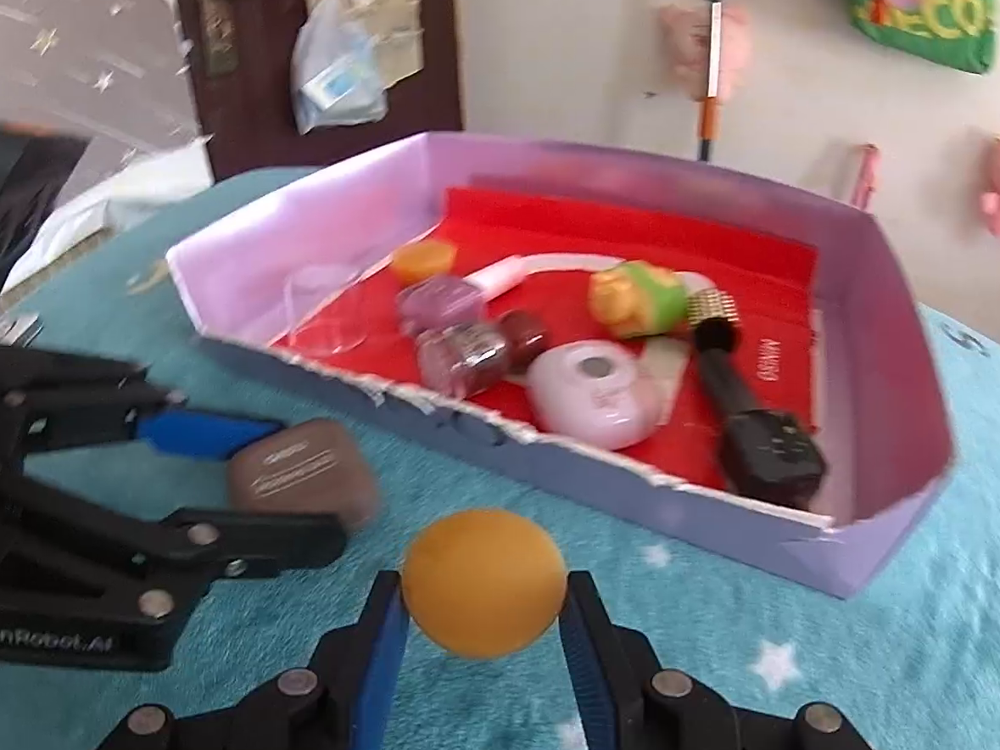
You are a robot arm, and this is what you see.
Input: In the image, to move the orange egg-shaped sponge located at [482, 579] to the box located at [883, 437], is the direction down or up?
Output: Up.
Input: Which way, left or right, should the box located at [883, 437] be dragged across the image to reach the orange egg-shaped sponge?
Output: Left.
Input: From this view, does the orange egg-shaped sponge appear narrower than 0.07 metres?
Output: Yes.
